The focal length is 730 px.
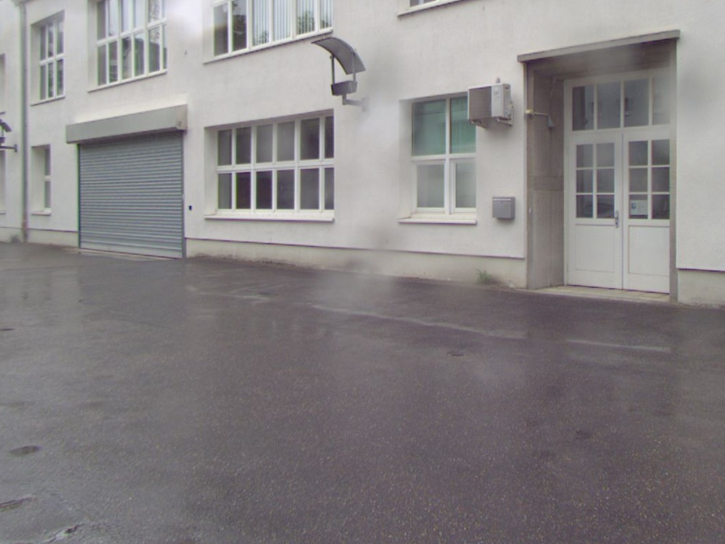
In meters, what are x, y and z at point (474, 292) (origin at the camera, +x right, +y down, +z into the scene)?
(1.71, 0.29, 11.18)

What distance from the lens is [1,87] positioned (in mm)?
28033

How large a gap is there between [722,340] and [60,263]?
13960 millimetres

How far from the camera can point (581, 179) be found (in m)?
12.5

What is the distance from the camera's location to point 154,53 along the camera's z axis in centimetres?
2030

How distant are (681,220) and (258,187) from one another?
12.7 metres

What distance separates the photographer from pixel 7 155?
27.0 metres

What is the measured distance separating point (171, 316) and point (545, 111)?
6.36 m

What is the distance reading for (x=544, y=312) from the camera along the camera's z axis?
9.38 meters

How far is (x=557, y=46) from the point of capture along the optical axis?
34.7 ft

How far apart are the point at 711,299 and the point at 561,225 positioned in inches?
109

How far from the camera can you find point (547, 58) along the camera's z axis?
10.9 m

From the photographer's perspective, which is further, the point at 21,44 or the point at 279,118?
the point at 21,44

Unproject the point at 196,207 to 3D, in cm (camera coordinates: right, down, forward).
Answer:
(-412, -156, 1820)

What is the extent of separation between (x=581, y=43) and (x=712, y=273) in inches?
140

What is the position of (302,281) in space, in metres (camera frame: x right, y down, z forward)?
(-1.02, 0.16, 12.64)

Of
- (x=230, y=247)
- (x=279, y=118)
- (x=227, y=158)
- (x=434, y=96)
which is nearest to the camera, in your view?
(x=434, y=96)

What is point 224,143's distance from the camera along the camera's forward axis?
1838 cm

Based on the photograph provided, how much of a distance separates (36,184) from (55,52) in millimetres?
4562

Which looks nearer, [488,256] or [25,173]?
[488,256]

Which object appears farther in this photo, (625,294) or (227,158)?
(227,158)

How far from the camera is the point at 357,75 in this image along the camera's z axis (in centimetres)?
1380

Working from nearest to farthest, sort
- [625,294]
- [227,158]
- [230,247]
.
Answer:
1. [625,294]
2. [230,247]
3. [227,158]
